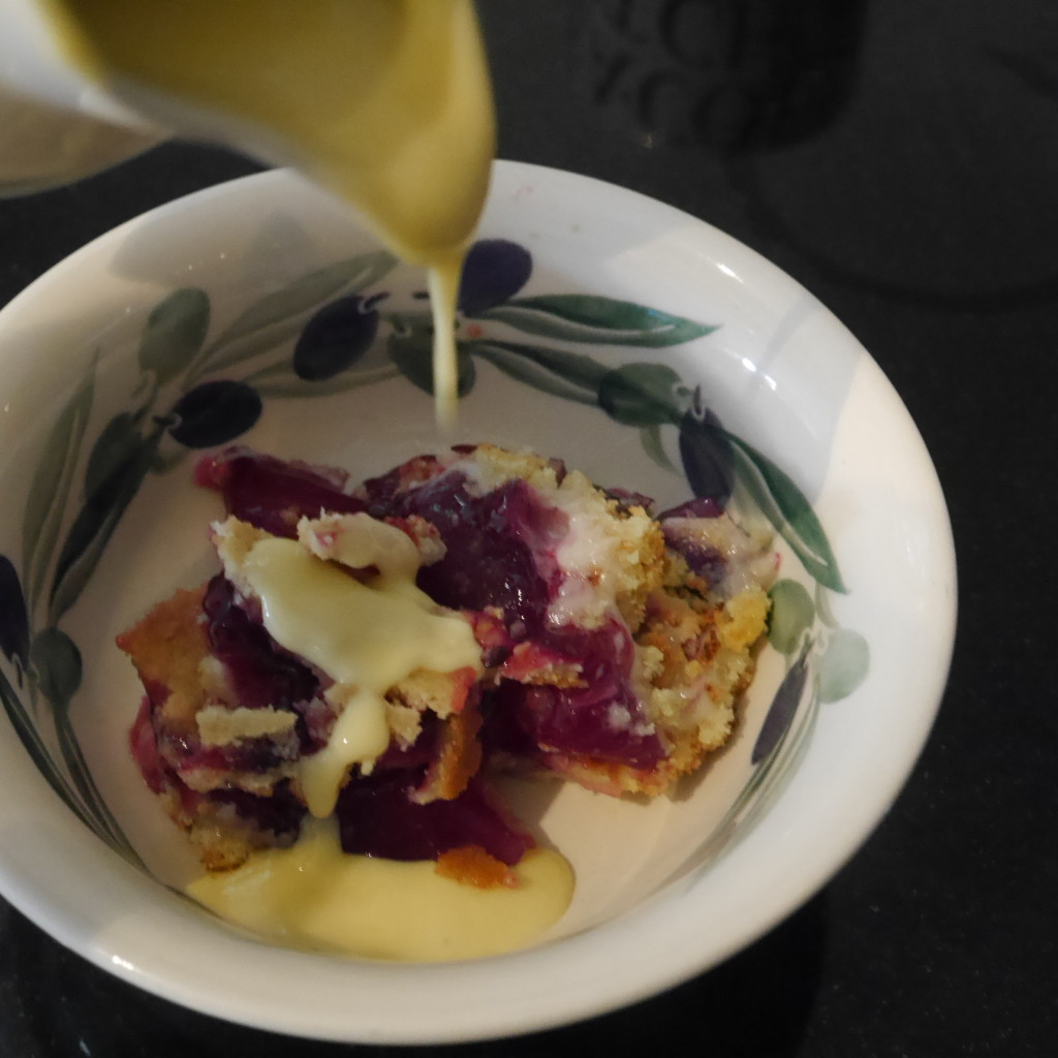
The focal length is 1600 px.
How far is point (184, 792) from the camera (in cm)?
25.4
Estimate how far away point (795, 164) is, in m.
0.365
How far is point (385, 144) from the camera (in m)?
0.217
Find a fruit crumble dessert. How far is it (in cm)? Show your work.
Pixel: (436, 652)
Opposite edges: (145, 699), (764, 599)
Size in the image = √((764 - 145)² + (699 - 599)²) = 627 px
Real size ≈ 10.0 cm
Distance = focal length × real size / size in the image = 1600 × 10.0 / 627 = 25.5 cm
